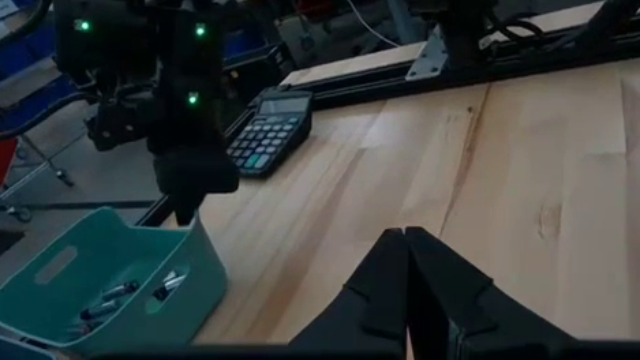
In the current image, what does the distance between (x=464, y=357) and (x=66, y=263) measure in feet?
1.753

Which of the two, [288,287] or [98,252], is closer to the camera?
[288,287]

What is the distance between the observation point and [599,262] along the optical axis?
27.8 cm

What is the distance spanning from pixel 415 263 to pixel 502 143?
37.9cm

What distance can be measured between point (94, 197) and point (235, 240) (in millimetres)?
3171

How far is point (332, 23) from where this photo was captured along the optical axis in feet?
11.948

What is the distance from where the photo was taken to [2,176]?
3.386m

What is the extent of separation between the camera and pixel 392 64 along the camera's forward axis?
2.132ft

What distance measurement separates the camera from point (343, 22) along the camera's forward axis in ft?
11.670

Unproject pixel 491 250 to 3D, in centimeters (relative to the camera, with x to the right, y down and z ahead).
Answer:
(13.1, 5.3, 32.6)

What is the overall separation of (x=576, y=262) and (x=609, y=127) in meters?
0.160

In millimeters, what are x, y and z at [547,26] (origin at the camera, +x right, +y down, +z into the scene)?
(301, -203, 554)

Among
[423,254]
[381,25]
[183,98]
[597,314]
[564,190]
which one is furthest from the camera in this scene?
[381,25]

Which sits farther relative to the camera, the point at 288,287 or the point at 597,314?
the point at 288,287

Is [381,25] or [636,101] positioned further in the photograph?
[381,25]

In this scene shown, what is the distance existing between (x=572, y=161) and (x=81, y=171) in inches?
166.24

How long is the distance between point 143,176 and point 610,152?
3214 mm

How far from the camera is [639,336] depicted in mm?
232

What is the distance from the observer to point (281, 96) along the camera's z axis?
2.186ft

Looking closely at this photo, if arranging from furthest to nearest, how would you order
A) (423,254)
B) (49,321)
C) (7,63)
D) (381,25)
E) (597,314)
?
(7,63) > (381,25) > (49,321) > (597,314) > (423,254)

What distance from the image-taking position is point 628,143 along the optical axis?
1.142 ft

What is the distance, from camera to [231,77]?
8.286 ft

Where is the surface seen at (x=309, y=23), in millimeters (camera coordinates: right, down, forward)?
(-83, -1284, 3623)
